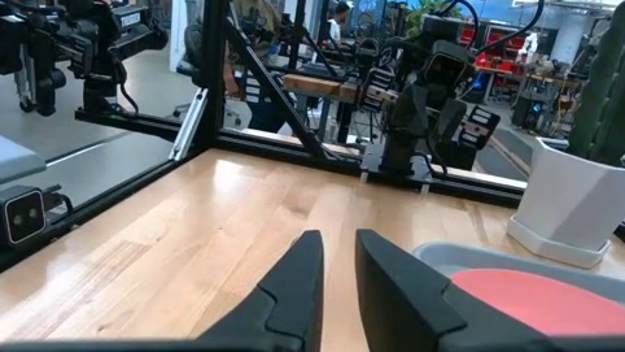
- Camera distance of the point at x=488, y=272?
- The point at x=488, y=272 sits about 468 mm away.
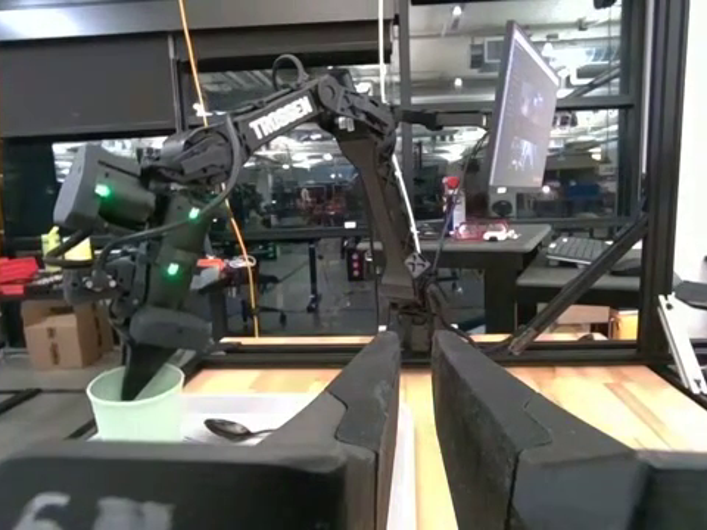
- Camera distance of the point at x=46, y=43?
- The point at x=46, y=43 sits about 3094 mm away.
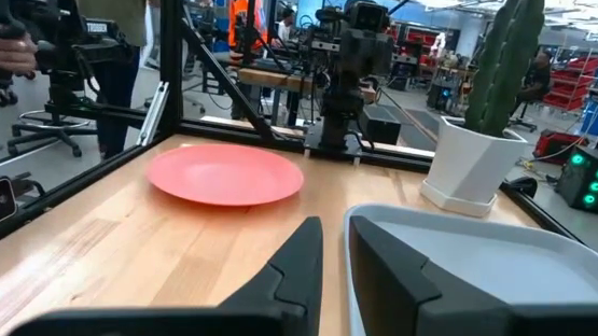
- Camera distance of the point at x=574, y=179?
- The point at x=574, y=179 sits about 3085 mm away.
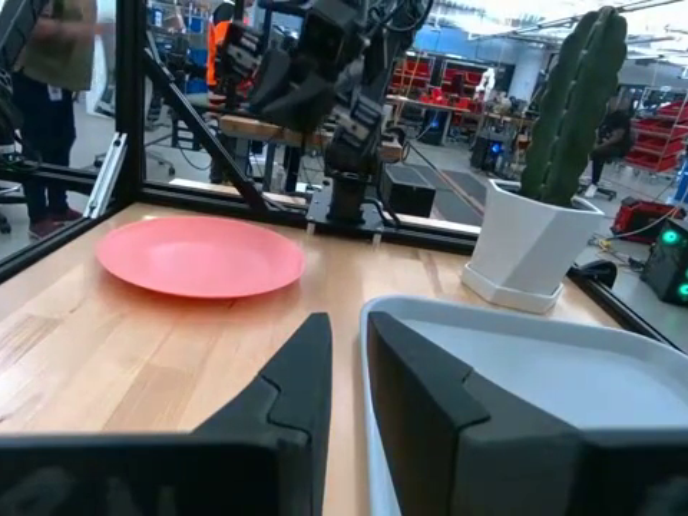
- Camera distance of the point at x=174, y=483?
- The point at x=174, y=483 sits about 32 mm away.
